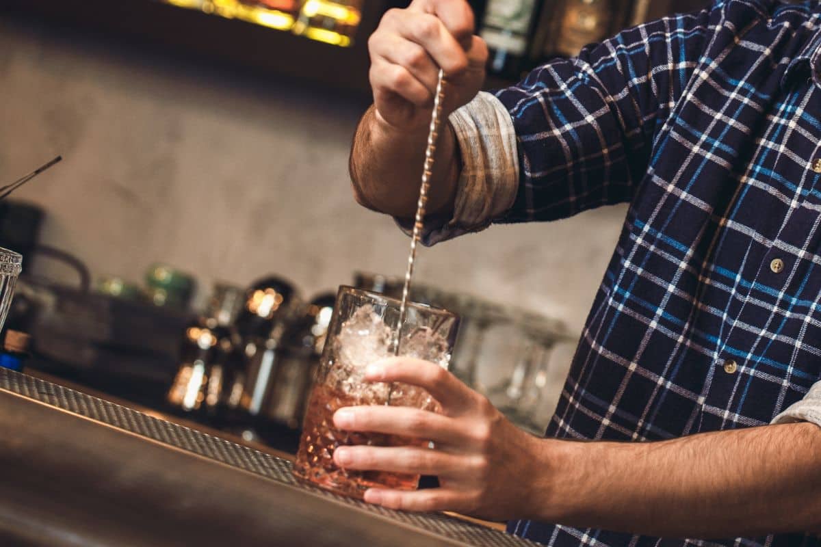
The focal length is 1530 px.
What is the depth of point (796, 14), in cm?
139.9
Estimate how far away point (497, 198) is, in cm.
132.6
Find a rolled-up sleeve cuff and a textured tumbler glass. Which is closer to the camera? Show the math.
Rolled-up sleeve cuff: at (479, 171), depth ≈ 130.1 cm
Textured tumbler glass: at (348, 386), depth ≈ 96.4 cm
Compare the depths: 96.4 < 130.1
Closer: textured tumbler glass
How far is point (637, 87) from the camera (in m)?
1.362
